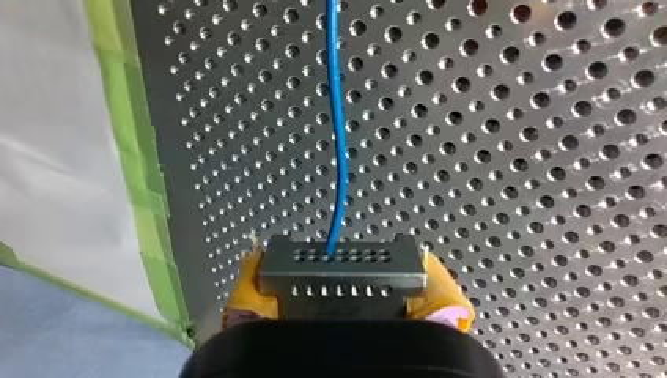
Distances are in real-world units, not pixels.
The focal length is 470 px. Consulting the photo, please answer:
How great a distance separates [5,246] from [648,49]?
732 millimetres

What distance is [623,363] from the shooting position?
32.6 cm

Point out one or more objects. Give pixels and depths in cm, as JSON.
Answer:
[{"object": "grey rectangular metal connector", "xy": [343, 276], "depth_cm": 11.4}, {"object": "silver perforated metal table", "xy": [510, 158], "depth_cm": 26.9}, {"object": "green tape strip", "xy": [134, 158], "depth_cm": 40.1}]

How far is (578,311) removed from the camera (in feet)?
1.03

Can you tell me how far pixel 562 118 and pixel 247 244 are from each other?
0.876 feet

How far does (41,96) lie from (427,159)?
34.3cm

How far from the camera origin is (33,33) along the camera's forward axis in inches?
14.50

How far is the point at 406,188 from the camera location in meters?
0.32

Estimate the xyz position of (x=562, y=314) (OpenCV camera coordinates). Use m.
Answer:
(0.153, 0.076, 0.322)

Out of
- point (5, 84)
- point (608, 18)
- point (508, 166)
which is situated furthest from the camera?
point (5, 84)

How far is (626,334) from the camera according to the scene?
310 millimetres

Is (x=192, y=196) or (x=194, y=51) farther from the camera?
(x=192, y=196)

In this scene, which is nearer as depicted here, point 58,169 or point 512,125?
point 512,125

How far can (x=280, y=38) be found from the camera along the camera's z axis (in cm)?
28.0

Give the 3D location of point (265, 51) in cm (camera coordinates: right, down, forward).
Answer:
(-4.3, -9.2, 29.0)

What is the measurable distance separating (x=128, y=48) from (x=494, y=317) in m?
0.32

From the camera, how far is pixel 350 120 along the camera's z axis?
0.29m

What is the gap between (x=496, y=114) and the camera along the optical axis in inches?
10.12
